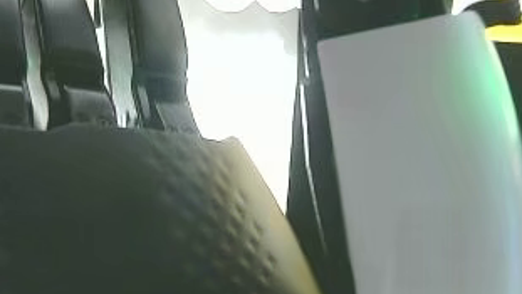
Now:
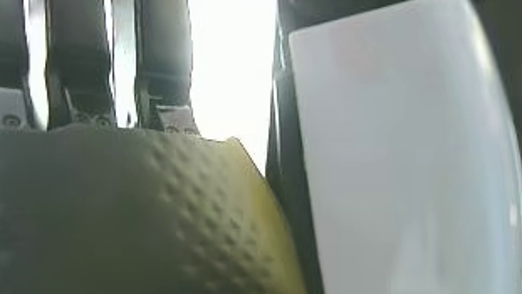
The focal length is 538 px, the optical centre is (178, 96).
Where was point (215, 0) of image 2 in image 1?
[240, 67]
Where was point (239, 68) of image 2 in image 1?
[261, 130]
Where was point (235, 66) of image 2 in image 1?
[258, 129]
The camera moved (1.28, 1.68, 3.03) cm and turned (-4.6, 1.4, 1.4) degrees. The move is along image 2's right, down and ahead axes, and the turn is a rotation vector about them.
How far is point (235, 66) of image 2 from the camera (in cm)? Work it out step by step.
Match in image 1: (258, 129)
Lens distortion: small
Without the rotation = (258, 129) rotated by (4.6, -1.4, -1.4) degrees = (245, 84)
Shift in y = 84 - 66 = 18 px
Pixels from centre = 84 - 96 = -12 px
Depth = (focal length * move down - pixels from centre * move ahead) / shift = (538 * 1.68 - (-12) * 3.03) / 18 = (903.84 - (-36.36)) / 18 = 940.2 / 18 = 52.2 cm
